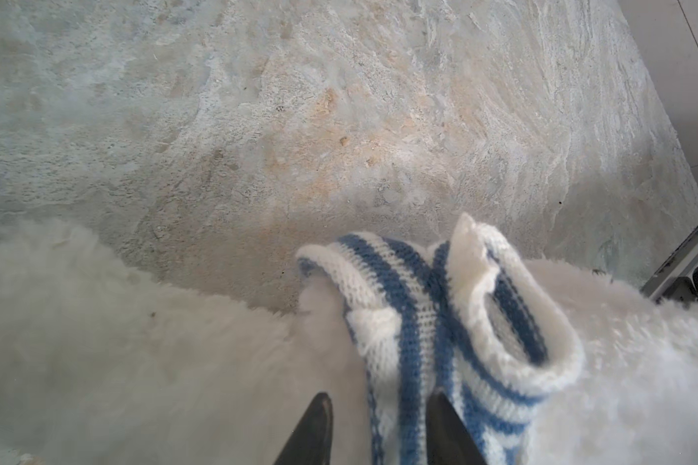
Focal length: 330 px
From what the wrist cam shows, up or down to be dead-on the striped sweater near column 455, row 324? up
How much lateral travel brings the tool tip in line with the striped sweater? right 2.2 centimeters
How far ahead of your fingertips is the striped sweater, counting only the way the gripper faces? 0.8 centimeters
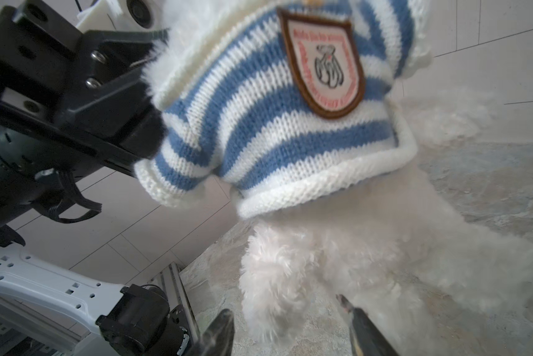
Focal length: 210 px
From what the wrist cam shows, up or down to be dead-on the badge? up
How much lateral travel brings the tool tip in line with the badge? right 1.7 centimeters
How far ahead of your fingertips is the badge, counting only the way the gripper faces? 4.0 centimeters
